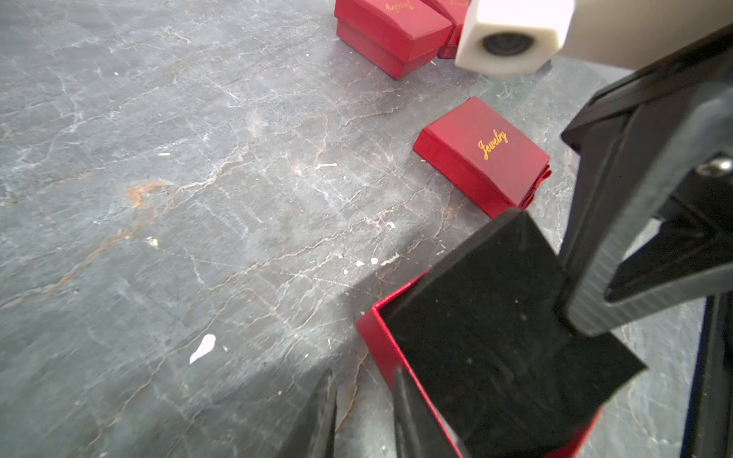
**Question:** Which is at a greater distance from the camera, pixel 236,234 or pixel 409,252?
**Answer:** pixel 409,252

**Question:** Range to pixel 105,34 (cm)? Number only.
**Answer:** 17.7

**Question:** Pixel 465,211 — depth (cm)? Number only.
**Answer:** 18.8

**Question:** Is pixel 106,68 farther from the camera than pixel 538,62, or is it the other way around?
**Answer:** pixel 106,68

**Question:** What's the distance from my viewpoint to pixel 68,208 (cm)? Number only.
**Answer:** 11.9

